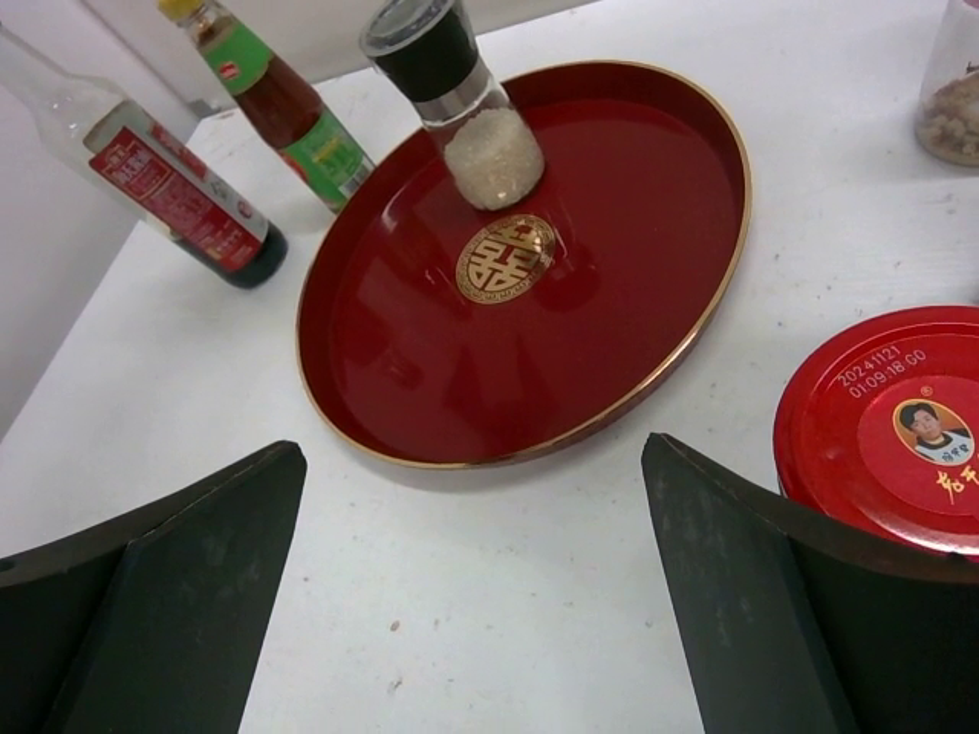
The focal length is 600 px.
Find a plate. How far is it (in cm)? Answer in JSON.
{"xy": [464, 344], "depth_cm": 37.0}
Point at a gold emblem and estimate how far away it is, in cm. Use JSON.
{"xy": [508, 256], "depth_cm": 38.9}
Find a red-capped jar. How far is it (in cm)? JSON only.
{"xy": [878, 412], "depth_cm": 12.8}
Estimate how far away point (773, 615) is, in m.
0.080
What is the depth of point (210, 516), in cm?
10.1
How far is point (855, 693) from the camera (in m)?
0.065
